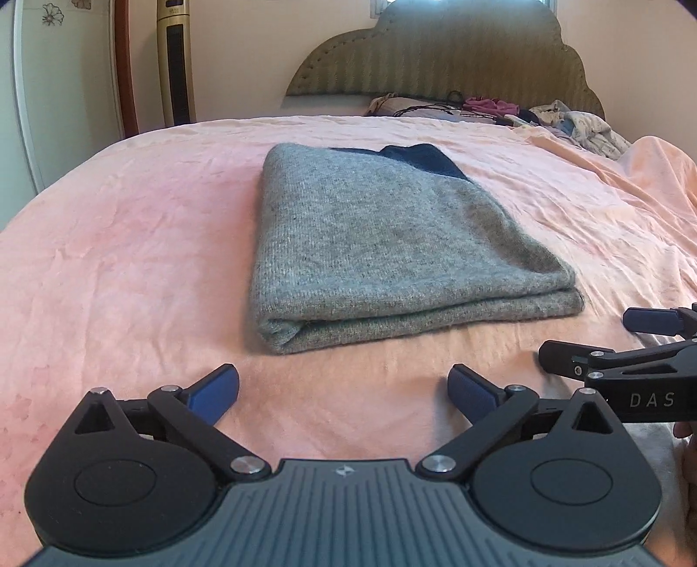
From the camera, how far is the pink bed sheet @ (x=130, y=244)? Tell me briefly. Answer: 22.2 cm.
camera to the spot at (x=179, y=253) distance pls
Tell me briefly. Answer: The spot at (x=179, y=253) sits about 21.4 cm away.
Give me the depth of the folded grey knitted sweater @ (x=384, y=244). Tell me briefly. Answer: 18.8 cm, roughly.
Of the spot at (x=600, y=270) and the spot at (x=332, y=317), which one is farther from the camera? Tell me briefly. Answer: The spot at (x=600, y=270) is deeper.
Camera distance of the spot at (x=579, y=100)? Tell me briefly. Answer: Around 133.1 cm.
Compute the depth of the spot at (x=428, y=28) in camera coordinates. Tell me briefly. Answer: Looks like 106.7 cm.
